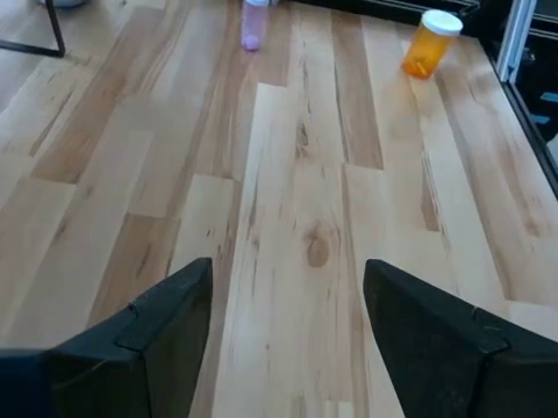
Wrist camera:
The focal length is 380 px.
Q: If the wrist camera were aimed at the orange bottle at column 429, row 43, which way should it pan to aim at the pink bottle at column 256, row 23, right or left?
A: left
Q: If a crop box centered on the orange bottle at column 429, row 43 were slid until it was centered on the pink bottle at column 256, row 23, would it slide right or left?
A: left
